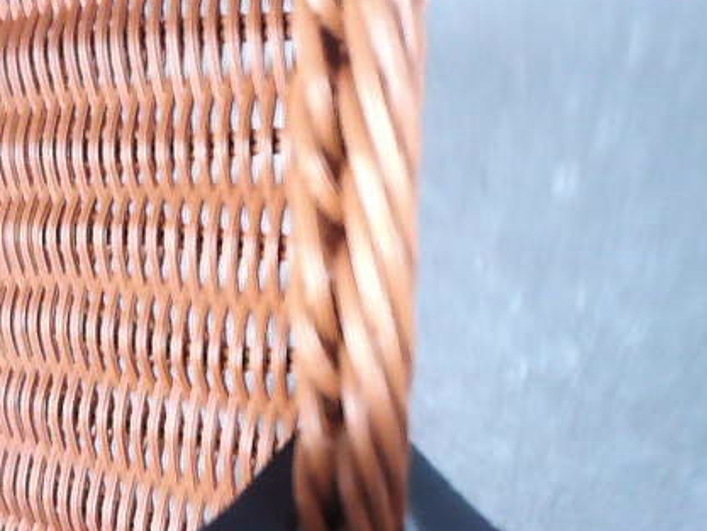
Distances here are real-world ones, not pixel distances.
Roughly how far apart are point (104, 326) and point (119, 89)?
60mm

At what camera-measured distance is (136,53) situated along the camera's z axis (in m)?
0.19

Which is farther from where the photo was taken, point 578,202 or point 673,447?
point 578,202

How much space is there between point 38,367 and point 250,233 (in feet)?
0.25

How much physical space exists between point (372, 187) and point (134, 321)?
0.390ft

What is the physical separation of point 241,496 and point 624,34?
1.237 feet

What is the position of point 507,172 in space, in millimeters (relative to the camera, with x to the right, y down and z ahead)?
(79, -48, 395)

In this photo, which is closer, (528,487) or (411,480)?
(411,480)

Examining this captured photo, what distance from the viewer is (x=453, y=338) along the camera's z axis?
1.220 feet

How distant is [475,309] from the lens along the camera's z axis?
1.228 feet

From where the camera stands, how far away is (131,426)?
0.19m

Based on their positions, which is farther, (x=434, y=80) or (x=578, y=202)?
(x=434, y=80)

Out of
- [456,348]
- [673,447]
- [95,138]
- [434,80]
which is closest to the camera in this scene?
[95,138]

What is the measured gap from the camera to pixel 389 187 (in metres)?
0.09

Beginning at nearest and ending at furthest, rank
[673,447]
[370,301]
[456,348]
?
[370,301]
[673,447]
[456,348]

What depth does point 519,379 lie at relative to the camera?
14.13 inches

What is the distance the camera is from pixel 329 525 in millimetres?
90

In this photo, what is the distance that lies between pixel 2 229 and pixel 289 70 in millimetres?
99

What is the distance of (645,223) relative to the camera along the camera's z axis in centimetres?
37.2

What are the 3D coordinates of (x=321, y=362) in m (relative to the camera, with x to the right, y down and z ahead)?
(-0.004, 0.011, 0.090)

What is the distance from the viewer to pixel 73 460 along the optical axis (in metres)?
0.20

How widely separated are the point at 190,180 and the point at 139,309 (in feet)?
0.11

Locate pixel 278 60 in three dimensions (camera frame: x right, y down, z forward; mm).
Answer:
(-16, -45, 170)
